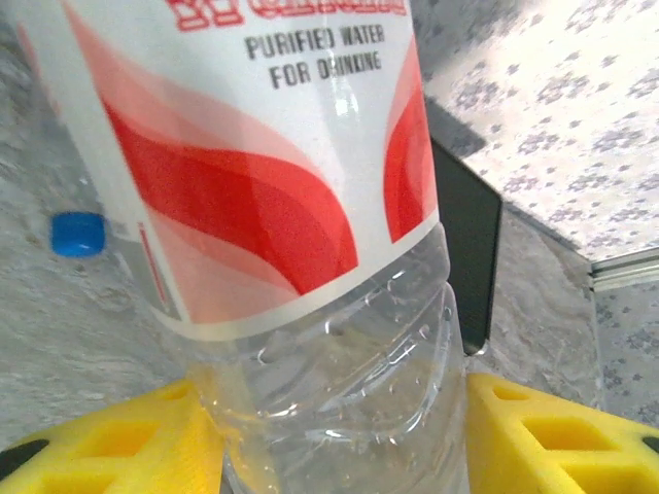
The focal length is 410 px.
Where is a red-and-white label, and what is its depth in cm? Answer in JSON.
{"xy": [250, 133], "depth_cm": 5.0}
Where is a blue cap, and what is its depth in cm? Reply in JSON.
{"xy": [76, 232], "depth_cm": 24.9}
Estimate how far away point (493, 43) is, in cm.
39.7
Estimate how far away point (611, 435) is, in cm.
6.3
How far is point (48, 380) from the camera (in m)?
0.253
